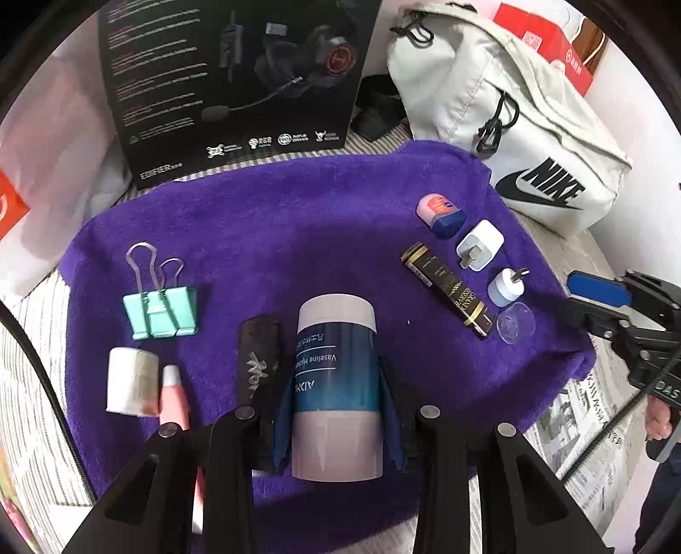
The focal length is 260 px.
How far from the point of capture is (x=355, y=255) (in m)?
0.169

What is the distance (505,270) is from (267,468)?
0.614 feet

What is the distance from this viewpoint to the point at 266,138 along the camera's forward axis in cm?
19.3

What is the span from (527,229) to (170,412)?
1.206 feet

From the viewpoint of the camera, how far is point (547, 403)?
0.108 m

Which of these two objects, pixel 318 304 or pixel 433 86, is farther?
pixel 433 86

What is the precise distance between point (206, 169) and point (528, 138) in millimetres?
301

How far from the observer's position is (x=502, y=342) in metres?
0.159

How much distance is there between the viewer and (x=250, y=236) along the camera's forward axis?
162mm

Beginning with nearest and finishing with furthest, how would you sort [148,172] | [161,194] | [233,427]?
[233,427] → [161,194] → [148,172]

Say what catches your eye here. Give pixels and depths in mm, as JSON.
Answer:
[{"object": "blue-and-white Vaseline tube", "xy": [336, 384], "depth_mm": 90}, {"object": "pink tube", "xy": [175, 396], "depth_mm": 102}, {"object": "black stick", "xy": [258, 358], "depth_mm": 119}, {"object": "purple towel", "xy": [307, 239], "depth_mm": 169}, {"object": "white roll", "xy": [130, 382], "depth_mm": 87}, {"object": "black headset box", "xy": [238, 81], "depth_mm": 135}]

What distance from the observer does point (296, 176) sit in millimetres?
162

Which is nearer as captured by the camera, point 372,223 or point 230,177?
point 230,177

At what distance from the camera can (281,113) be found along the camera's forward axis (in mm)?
177

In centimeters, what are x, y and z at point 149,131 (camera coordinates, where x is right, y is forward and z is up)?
(-14.5, 13.3, 12.7)

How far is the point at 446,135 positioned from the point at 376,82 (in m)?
0.135

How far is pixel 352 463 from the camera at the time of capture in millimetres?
79

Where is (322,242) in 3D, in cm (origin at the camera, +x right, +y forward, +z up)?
(-0.9, 17.0, 3.5)
